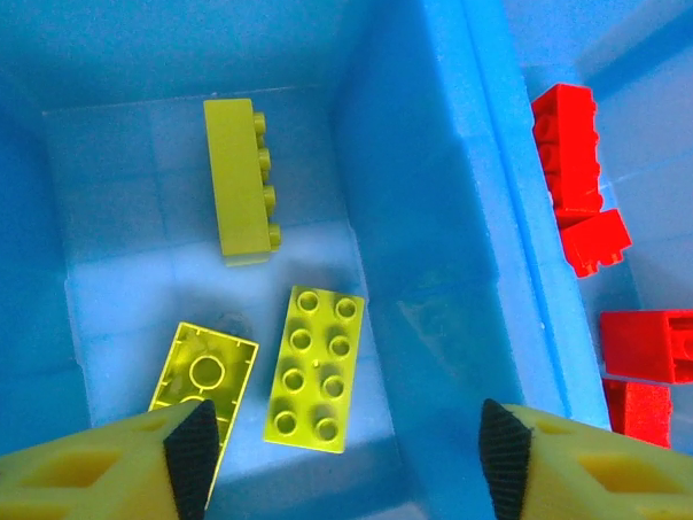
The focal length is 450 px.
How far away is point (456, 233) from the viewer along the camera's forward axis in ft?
0.399

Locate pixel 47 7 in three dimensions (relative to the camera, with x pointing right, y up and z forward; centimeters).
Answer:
(-9.9, 8.3, 14.5)

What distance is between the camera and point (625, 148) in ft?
0.766

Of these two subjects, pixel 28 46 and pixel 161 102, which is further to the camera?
pixel 161 102

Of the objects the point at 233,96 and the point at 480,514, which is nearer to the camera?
the point at 480,514

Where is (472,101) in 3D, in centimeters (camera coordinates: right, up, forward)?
(3.2, 4.0, 11.3)

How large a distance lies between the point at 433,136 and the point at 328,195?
97mm

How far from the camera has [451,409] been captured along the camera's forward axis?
0.471ft

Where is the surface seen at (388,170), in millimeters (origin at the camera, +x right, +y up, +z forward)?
(15, 32, 159)

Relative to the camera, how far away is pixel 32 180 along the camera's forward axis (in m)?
0.174

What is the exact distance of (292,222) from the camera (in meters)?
0.209

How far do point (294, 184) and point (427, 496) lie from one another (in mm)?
147

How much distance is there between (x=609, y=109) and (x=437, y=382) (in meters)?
0.185

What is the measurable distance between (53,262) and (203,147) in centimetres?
7.9

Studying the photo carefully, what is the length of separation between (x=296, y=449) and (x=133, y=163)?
0.480 feet

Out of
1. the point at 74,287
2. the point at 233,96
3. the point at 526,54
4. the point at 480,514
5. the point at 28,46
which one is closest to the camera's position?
the point at 480,514

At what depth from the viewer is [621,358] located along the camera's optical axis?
22.1 cm

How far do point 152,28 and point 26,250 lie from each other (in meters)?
0.094

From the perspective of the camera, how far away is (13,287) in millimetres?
144

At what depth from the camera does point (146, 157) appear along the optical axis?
0.200 meters

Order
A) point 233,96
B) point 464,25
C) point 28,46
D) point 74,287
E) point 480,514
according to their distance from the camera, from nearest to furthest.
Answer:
1. point 464,25
2. point 480,514
3. point 28,46
4. point 74,287
5. point 233,96

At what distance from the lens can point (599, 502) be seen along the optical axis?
5.6 centimetres

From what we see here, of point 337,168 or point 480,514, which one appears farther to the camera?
point 337,168
